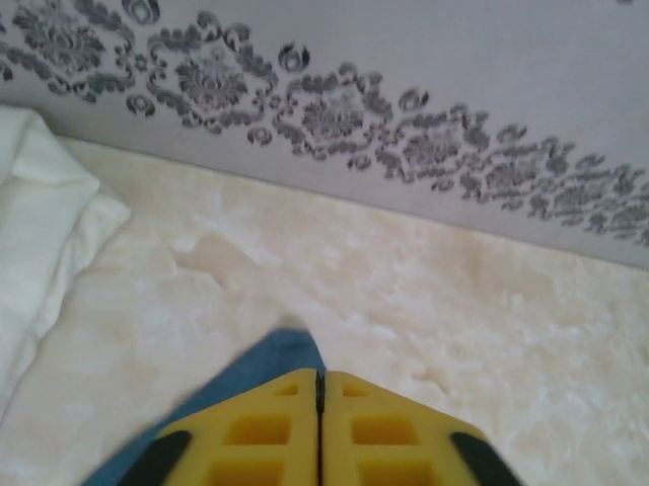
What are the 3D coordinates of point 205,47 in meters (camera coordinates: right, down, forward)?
(-0.046, -0.081, 0.161)

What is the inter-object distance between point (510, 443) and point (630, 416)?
0.416 ft

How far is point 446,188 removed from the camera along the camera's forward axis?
0.256 m

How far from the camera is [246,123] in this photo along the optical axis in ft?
0.666

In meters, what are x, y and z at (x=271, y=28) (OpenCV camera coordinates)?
(-0.018, -0.084, 0.152)

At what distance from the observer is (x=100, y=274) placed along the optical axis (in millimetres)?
199

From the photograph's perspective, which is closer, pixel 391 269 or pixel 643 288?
pixel 391 269

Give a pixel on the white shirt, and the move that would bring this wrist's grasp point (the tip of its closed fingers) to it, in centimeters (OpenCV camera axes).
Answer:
[41, 233], offset (-12.3, -4.0, 8.1)

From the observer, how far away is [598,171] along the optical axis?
23.4cm

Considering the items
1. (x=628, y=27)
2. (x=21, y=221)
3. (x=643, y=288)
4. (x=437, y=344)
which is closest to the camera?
(x=628, y=27)

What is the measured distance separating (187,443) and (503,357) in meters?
0.269

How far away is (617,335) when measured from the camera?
333mm

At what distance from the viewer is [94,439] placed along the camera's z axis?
0.176 m

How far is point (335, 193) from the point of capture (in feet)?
0.870

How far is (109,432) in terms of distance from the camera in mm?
179

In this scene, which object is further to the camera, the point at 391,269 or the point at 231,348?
the point at 391,269

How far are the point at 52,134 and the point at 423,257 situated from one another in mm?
231

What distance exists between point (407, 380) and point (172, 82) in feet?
0.682
